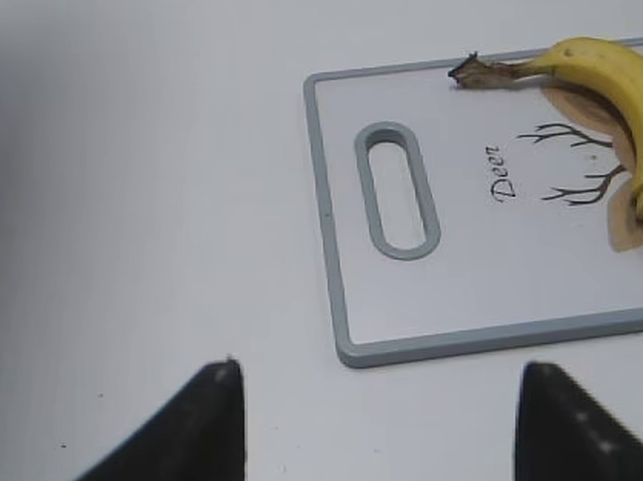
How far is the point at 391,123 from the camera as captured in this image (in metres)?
0.483

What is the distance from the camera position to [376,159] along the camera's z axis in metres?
0.468

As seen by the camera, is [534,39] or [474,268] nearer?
[474,268]

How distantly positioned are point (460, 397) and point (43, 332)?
0.217m

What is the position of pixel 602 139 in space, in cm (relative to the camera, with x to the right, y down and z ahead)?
(17.6, -6.4, 46.4)

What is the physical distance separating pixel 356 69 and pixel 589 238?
0.200 meters

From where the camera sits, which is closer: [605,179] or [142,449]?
[142,449]

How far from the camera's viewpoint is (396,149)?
0.471m

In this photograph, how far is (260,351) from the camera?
1.281ft

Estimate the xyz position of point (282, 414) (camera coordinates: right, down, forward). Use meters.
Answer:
(-0.019, 0.084, 0.368)

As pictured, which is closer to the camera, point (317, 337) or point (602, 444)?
point (602, 444)

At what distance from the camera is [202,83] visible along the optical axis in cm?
52.4

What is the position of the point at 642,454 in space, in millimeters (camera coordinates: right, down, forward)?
(38, 25, 88)

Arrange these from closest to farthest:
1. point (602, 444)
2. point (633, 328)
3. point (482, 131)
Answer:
1. point (602, 444)
2. point (633, 328)
3. point (482, 131)

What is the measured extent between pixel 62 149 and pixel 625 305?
0.350m

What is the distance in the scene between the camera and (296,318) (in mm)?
402

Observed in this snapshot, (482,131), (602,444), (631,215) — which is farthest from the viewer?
(482,131)

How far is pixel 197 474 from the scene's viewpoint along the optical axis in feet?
0.311

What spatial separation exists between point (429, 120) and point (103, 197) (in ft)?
0.684

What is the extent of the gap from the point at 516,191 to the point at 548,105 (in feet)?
0.264

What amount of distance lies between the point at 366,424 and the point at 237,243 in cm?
13.3

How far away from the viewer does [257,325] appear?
1.314 ft

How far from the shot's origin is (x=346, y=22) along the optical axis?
56.0 centimetres
